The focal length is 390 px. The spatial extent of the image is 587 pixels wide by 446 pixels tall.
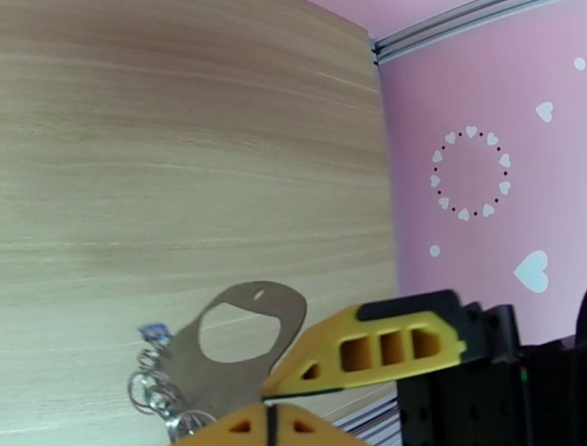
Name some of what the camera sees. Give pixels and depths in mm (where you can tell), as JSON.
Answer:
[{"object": "keyring", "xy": [221, 388]}, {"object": "little blue tag", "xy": [154, 333], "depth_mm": 389}]

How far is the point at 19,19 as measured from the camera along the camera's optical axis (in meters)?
0.301

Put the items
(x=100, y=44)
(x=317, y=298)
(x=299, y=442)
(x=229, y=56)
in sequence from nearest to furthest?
(x=299, y=442), (x=100, y=44), (x=229, y=56), (x=317, y=298)

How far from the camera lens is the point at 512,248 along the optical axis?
0.589m

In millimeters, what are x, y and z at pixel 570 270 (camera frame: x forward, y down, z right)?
(503, 74, 456)

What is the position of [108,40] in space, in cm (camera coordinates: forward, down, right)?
(37.6, -21.5, -21.2)

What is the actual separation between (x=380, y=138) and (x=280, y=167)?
0.253 m

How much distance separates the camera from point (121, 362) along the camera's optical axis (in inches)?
14.16

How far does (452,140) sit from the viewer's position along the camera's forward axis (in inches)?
26.81

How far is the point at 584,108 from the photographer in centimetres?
47.7

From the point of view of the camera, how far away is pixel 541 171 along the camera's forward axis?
21.62 inches

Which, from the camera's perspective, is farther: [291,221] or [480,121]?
[480,121]

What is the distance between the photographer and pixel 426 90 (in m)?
0.718

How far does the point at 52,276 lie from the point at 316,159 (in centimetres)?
39.4

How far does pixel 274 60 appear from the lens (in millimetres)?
538

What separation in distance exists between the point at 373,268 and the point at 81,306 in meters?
0.452

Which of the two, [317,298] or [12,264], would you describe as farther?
[317,298]

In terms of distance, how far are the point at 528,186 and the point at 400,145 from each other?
0.287m
